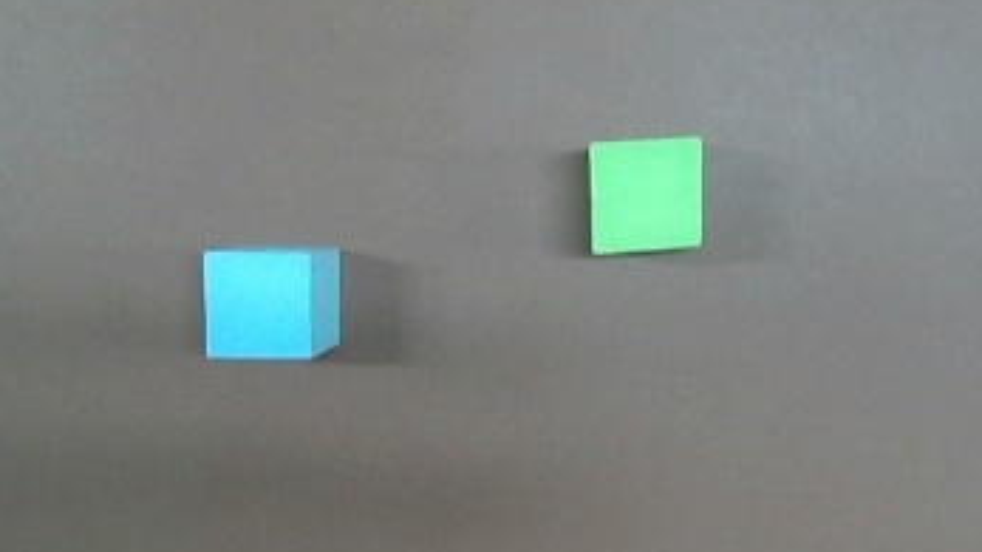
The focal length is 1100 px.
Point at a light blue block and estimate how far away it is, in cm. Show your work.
Pixel: (273, 295)
Endpoints: (205, 302), (338, 302)
Size in the image = 338 - 205 = 133 px
Actual size: about 7.2 cm
Depth = focal length * actual size / size in the image = 1100 * 7.2 / 133 = 59.5 cm
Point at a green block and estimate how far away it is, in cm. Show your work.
Pixel: (643, 179)
Endpoints: (645, 141), (650, 251)
Size in the image = sqrt((650 - 645)^2 + (251 - 141)^2) = 110 px
Actual size: about 5.9 cm
Depth = focal length * actual size / size in the image = 1100 * 5.9 / 110 = 59.0 cm
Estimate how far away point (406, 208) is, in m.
0.653
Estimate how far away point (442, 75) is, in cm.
64.1
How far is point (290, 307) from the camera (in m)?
0.600
